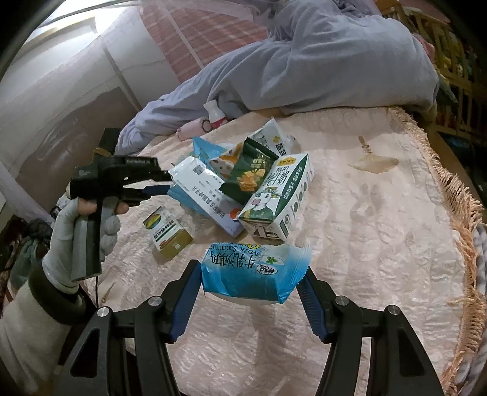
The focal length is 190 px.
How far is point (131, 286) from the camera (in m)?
0.243
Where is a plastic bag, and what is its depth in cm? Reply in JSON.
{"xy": [257, 274], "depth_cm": 9.3}
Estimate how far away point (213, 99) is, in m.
0.454
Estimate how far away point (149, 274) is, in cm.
24.9
